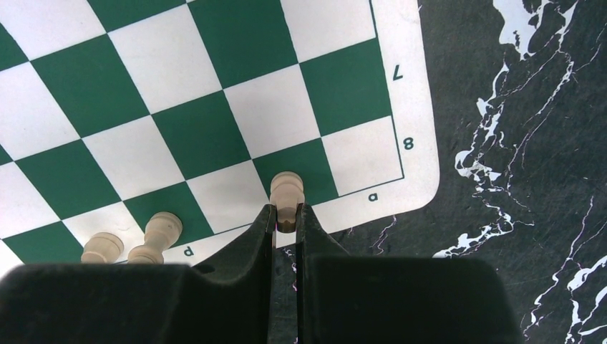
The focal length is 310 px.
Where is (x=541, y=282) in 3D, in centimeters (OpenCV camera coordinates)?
(16.7, 7.6, 21.6)

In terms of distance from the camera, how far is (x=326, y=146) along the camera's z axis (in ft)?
0.52

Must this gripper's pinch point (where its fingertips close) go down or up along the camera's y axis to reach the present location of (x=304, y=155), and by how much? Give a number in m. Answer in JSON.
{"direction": "up", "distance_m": 0.028}

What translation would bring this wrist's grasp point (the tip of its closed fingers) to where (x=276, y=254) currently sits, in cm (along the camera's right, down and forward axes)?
(-0.9, 3.0, 4.0)

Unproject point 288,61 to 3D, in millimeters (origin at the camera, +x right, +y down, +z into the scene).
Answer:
(-7, -51, 140)

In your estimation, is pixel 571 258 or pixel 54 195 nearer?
pixel 54 195

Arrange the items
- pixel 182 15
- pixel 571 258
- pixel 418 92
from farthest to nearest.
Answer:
pixel 571 258 > pixel 418 92 > pixel 182 15

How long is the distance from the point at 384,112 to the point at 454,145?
45mm

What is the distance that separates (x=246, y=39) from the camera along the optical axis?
135 millimetres

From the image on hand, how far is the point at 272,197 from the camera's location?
0.504ft

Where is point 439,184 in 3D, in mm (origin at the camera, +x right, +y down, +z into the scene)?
(76, 5, 175)

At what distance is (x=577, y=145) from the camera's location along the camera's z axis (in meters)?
0.17

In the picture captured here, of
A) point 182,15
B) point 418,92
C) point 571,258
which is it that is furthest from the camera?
point 571,258

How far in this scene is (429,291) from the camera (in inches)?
1.24

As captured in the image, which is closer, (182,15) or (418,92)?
(182,15)

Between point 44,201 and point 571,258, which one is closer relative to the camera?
point 44,201

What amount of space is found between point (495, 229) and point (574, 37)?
11.0 centimetres

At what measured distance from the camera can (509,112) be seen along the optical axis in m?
0.16

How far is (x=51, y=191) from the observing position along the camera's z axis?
0.525 feet

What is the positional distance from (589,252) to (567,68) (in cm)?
13.3

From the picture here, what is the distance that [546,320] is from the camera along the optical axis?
23.5 centimetres

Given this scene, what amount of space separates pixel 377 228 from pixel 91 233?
6.45 inches

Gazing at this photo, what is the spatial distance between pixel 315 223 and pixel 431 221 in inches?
4.00

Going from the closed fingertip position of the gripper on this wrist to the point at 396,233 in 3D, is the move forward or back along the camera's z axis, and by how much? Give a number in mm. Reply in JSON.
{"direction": "forward", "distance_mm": 38}

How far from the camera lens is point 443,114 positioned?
157mm

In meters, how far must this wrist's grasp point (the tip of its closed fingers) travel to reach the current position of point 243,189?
0.03

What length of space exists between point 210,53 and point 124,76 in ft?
0.13
